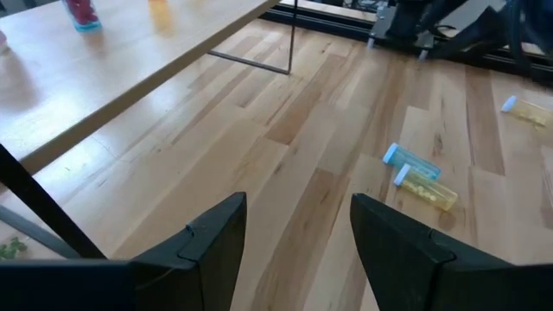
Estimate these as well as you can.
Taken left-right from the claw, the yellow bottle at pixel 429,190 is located 16.0 cm to the right.
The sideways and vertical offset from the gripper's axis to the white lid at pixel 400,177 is 12.8 cm to the right and 7.4 cm down.
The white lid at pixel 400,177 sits 24.4 cm from the gripper's fingertips.
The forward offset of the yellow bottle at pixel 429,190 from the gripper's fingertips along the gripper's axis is 18.9 cm.
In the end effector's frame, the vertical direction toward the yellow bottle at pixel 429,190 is down.
